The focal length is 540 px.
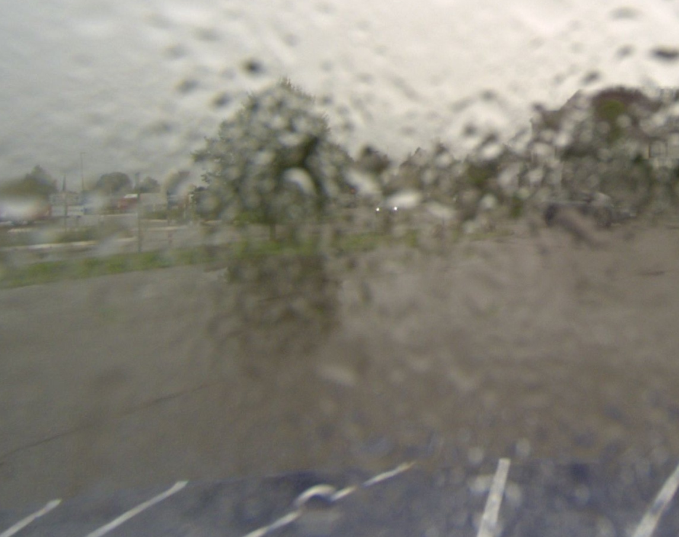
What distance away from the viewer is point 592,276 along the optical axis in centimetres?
891

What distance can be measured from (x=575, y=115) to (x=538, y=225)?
32.9 meters

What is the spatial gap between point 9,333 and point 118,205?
82.9 meters

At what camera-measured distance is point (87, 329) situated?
8.05 m

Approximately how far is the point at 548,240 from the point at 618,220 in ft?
21.3

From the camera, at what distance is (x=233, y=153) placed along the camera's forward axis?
18158 mm

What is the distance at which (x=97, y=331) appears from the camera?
25.9 ft

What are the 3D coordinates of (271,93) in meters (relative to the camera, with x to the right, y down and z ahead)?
(-2.10, -5.88, 18.96)

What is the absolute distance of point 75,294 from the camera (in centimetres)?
1068

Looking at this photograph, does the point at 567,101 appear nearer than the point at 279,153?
No

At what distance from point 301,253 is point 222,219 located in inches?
1157

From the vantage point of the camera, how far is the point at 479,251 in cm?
1352

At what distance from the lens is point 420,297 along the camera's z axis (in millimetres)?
8294

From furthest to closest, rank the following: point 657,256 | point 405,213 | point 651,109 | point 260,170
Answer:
point 651,109
point 405,213
point 260,170
point 657,256

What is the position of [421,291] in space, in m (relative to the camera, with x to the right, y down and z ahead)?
(1.36, 0.38, 8.80)

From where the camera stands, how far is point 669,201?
1116 inches

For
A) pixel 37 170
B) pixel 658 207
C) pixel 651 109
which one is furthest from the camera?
pixel 37 170

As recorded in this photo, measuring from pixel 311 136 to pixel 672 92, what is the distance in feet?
163

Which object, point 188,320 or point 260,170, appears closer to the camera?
point 188,320

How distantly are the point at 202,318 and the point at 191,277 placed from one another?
3.99m

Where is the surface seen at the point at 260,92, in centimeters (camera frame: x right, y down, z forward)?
(-242, -585, 1886)

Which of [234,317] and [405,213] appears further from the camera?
[405,213]

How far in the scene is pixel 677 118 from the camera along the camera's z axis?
4927 cm
